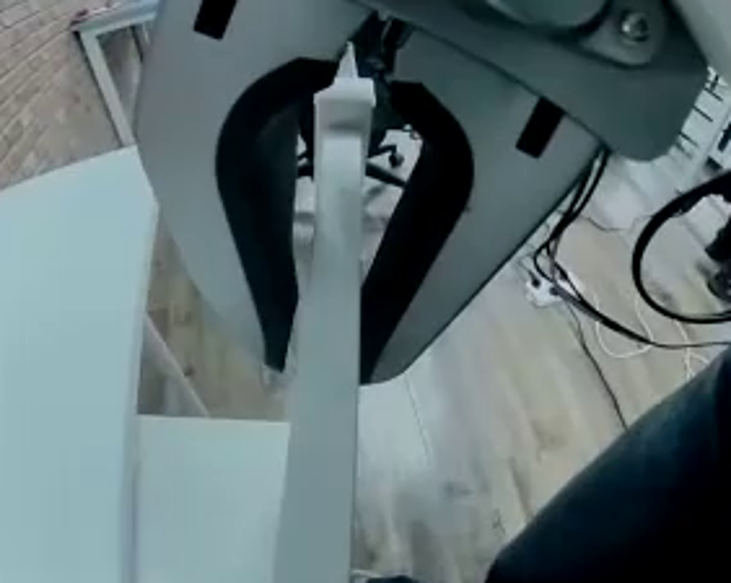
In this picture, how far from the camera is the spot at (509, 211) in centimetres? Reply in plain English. Maybe 9.4 centimetres.
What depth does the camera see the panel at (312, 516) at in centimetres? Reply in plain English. That's 8.3 centimetres.
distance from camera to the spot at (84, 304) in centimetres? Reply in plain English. It's roughly 23.4 centimetres from the lens.
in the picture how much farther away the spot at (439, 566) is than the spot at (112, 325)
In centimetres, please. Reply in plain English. Around 51.1 centimetres, I think.
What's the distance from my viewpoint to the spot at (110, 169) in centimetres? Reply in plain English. Estimated at 35.9 centimetres.
